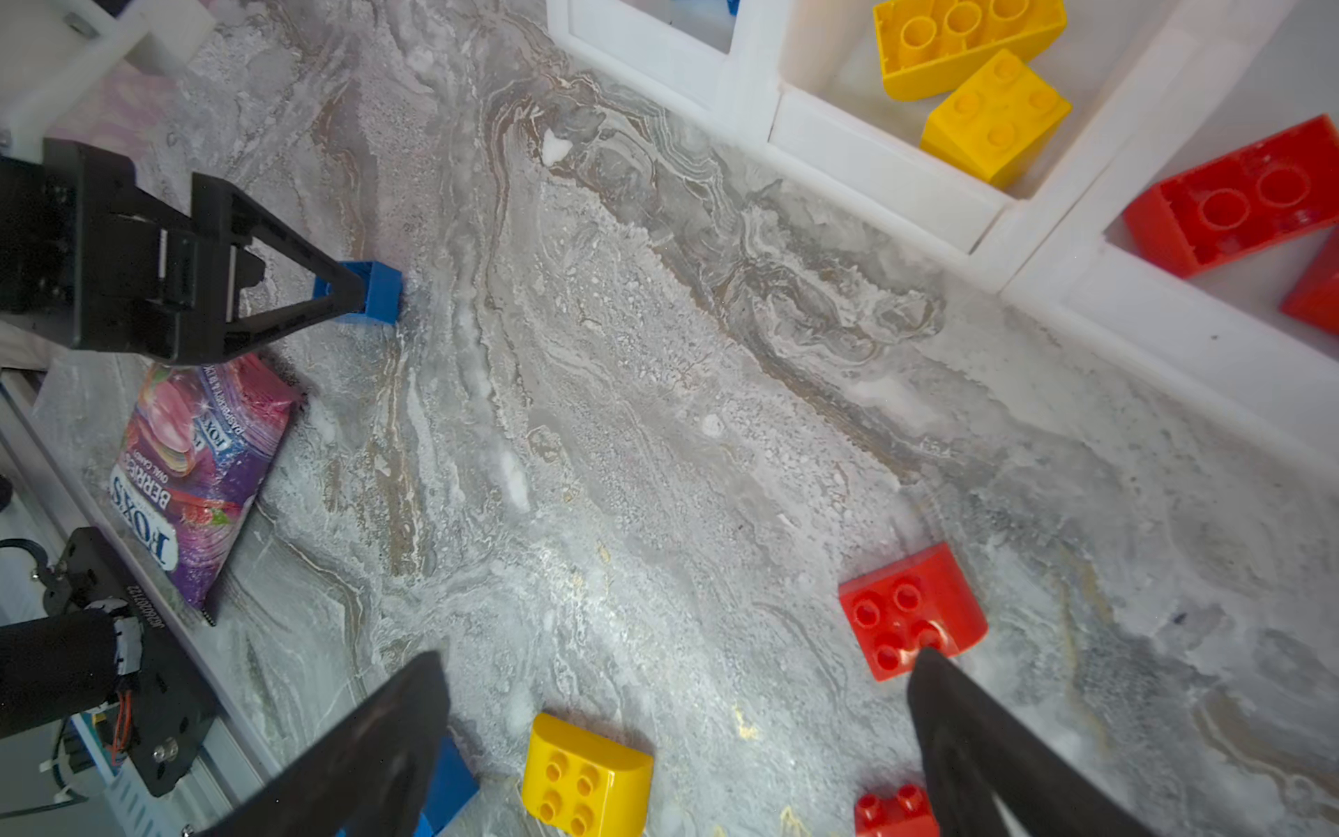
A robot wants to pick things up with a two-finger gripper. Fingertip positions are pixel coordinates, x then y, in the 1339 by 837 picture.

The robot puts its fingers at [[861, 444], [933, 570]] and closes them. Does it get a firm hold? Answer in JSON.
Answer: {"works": false, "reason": "finger_hits_object"}

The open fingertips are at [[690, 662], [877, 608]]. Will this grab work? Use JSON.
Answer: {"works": false, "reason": "finger_hits_object"}

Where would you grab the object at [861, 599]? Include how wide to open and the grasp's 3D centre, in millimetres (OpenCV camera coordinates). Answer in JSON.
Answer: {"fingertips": [[877, 537], [945, 675]], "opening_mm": 54, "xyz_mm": [96, 75, 191]}

